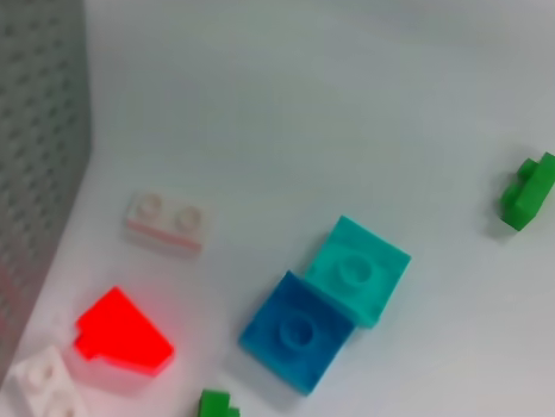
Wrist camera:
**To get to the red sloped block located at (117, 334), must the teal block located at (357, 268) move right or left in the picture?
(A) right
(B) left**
(B)

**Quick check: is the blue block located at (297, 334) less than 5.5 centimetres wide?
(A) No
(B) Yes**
(B)

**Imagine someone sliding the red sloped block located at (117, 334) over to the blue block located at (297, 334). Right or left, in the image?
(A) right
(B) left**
(A)

